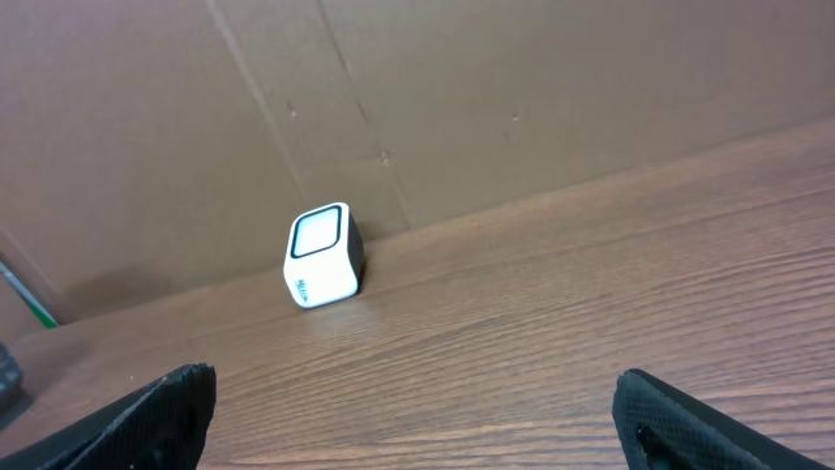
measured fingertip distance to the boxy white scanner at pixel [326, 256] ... 17.4 in
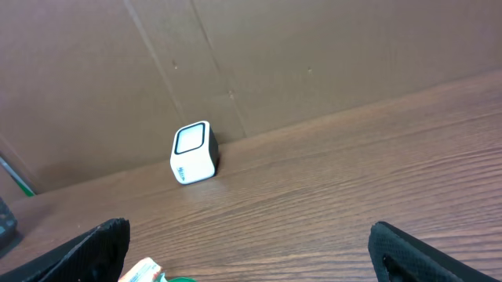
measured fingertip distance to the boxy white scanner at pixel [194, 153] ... 17.4 in
